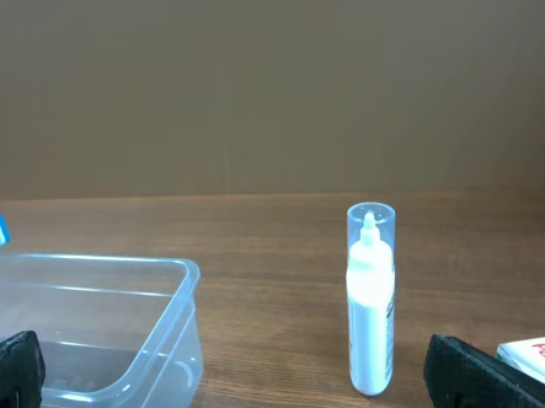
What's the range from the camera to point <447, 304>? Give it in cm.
Approximately 38.3 cm
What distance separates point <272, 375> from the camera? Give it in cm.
Approximately 32.4 cm
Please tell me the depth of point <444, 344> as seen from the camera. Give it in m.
Approximately 0.092 m
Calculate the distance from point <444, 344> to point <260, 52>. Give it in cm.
Approximately 53.4 cm
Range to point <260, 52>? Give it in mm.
Approximately 562 mm
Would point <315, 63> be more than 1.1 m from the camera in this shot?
No
